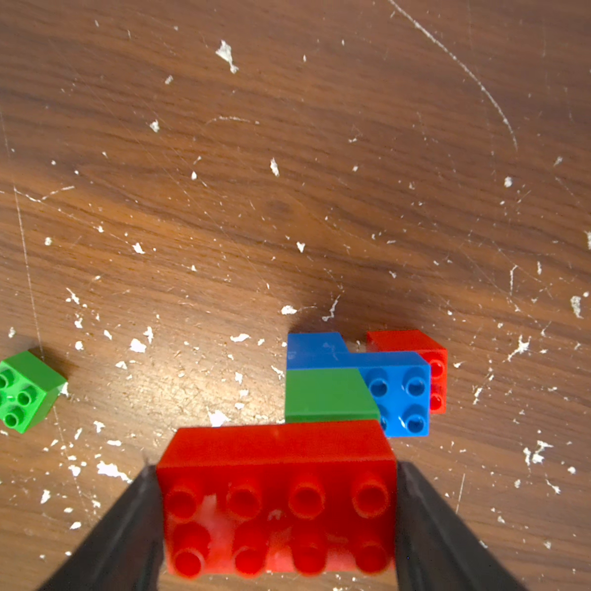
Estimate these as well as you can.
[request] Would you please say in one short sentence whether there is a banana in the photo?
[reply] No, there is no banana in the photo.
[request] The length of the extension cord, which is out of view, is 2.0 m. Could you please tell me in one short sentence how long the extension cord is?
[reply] The extension cord is 2.0 m long.
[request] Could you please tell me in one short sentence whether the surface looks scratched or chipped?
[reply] Yes, the surface has scratches and chips.
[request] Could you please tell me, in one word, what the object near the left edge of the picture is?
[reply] Block
[request] From the fingertips, how far forward (along the gripper axis) is the green block seen at (327, 393)? Give it in mm.
[reply] 32 millimetres more.
[request] Give me the side offset to the green block seen at (327, 393), measured from the fingertips. Give it in mm.
[reply] From here, 21 millimetres to the right.
